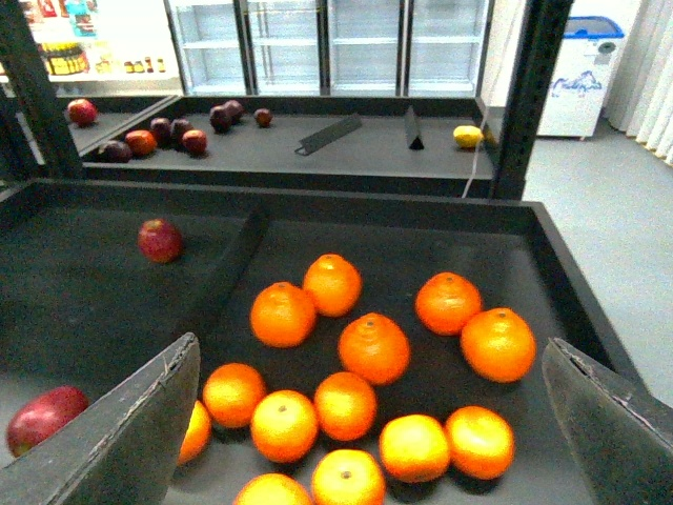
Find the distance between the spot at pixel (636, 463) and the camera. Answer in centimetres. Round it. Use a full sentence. The distance between the lens and the spot at pixel (636, 463) is 7 cm.
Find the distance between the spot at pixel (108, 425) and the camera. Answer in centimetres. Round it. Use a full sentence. The distance between the lens and the spot at pixel (108, 425) is 7 cm.
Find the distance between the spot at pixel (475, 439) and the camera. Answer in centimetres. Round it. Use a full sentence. The distance between the lens and the spot at pixel (475, 439) is 44 cm.
